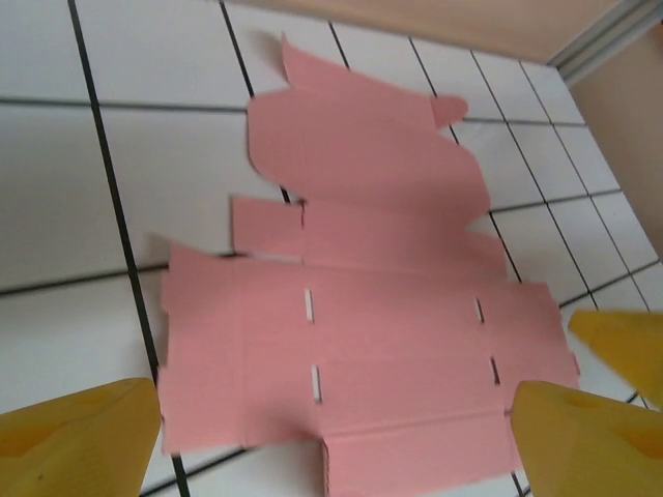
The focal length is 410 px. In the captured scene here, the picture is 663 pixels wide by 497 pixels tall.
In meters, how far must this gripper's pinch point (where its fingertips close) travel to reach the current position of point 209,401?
0.13

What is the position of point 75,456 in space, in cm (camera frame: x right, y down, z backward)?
(-4.1, 3.3, -6.5)

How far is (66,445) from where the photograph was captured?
64mm

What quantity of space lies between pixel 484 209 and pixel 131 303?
299mm

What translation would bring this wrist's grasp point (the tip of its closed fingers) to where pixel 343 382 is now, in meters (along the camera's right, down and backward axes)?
(0.007, 0.043, -0.146)

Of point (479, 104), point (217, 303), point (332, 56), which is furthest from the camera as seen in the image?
point (479, 104)

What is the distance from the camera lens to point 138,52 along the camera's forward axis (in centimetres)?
25.4

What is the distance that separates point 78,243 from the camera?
0.650 ft

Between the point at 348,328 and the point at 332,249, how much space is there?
0.175 ft

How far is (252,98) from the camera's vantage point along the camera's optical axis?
0.28m

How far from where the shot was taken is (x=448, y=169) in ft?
1.20

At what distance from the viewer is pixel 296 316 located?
9.47 inches

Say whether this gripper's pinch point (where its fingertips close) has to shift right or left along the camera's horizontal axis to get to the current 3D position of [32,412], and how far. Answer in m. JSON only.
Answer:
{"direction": "left", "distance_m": 0.055}

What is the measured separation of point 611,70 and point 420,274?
51.8cm

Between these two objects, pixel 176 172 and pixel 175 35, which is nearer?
pixel 176 172

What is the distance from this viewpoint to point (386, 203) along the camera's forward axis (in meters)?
0.31

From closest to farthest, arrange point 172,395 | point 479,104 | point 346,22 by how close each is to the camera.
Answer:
point 172,395 < point 346,22 < point 479,104

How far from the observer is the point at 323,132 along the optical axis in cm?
30.7

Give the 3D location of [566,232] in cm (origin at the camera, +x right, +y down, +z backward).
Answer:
(24.8, -1.9, -42.6)

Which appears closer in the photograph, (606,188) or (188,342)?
(188,342)

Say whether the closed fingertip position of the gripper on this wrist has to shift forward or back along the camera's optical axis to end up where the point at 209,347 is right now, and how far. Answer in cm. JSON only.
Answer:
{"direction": "forward", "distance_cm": 11.7}

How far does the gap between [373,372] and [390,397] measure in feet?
0.06

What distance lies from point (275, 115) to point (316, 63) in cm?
7.5

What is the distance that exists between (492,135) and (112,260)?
1.238ft

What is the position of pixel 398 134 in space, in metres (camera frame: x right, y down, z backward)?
(0.059, -0.100, -0.350)

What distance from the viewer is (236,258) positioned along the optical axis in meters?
0.23

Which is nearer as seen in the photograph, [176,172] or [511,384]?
[176,172]
